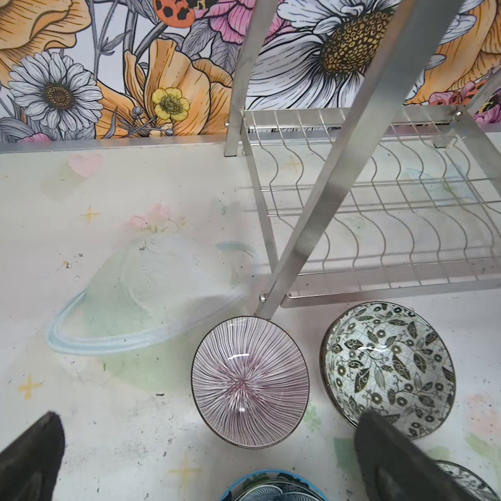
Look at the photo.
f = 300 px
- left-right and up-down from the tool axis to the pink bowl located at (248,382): 0.043 m right, then 0.173 m down
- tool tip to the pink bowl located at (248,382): 0.252 m
